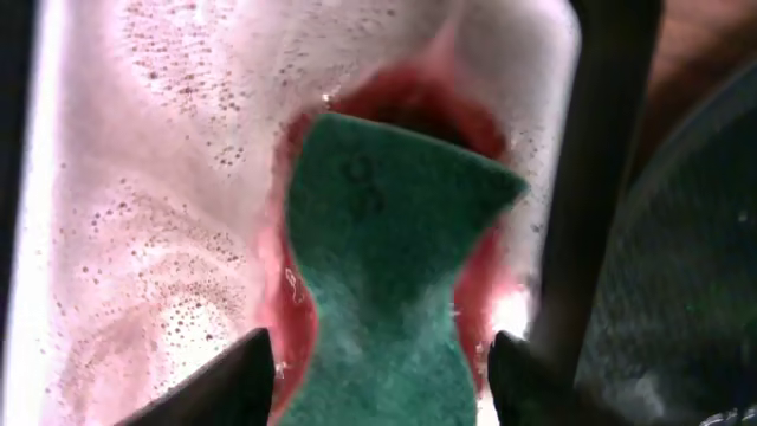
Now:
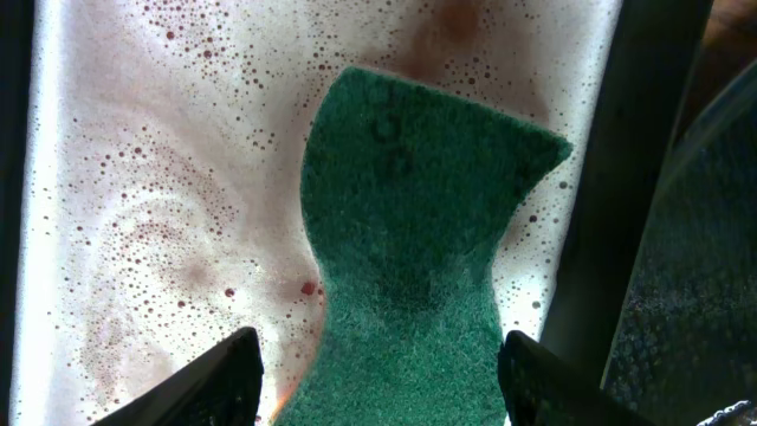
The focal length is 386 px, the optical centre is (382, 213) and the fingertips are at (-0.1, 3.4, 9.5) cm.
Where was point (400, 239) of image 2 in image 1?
[374, 273]
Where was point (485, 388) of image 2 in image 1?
[456, 406]
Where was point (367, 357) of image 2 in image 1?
[349, 382]
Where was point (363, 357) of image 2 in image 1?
[346, 382]
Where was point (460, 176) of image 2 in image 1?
[430, 214]
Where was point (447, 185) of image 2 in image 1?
[417, 222]
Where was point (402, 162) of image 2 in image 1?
[375, 201]
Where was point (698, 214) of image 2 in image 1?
[662, 242]
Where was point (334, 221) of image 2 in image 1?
[317, 255]
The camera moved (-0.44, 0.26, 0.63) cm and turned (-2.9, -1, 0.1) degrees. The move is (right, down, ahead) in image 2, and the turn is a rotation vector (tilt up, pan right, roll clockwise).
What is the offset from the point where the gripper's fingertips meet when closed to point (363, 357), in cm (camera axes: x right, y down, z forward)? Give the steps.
Same point in image 1: (346, 382)
Lens distortion: small
Corrected for the turn = (346, 382) rotated by (2.9, 1, -0.1) degrees = (354, 359)
Parallax in x = 354 - 363 = -9 px, too small to triangulate
Depth by eye ≈ 11.0 cm
Right of the camera = (x - centre x) * depth / focal length = (363 - 382) * 11.0 / 386 = -0.5 cm
Down from the camera = (y - centre y) * depth / focal length = (357 - 213) * 11.0 / 386 = 4.1 cm
From the fingertips = (right, down, depth) - fingertips = (-0.5, 4.1, 11.0) - (-0.1, 3.4, 9.5) = (-0.4, 0.7, 1.5) cm
If I closed now, would that point be between the fingertips? maybe
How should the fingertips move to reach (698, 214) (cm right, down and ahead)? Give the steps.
Same point in image 1: (662, 242)
Lens distortion: small
Corrected for the turn = (662, 242) rotated by (2.9, 1, -0.1) degrees = (672, 222)
Parallax in x = 672 - 698 = -26 px
Pixels from centre = 672 - 382 = 290 px
Depth = (focal length * move right - pixels from centre * move ahead) / parallax = (386 * (-0.44) - 290 * 0.63) / (-26) = (-169.84 - 182.7) / (-26) = -352.54 / (-26) = 13.6 cm
Right of the camera ≈ 11.3 cm
Down from the camera ≈ 0.0 cm
From the fingertips = (right, down, depth) - fingertips = (11.3, 0.0, 13.6) - (-0.1, 3.4, 9.5) = (11.4, -3.4, 4.1) cm
If I closed now, would that point be between the fingertips? no
